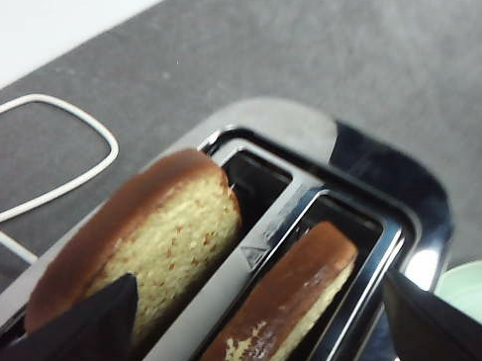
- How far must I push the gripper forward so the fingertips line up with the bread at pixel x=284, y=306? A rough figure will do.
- ~2 cm
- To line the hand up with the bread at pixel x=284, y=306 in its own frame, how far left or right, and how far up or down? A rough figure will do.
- 1 cm right and 2 cm down
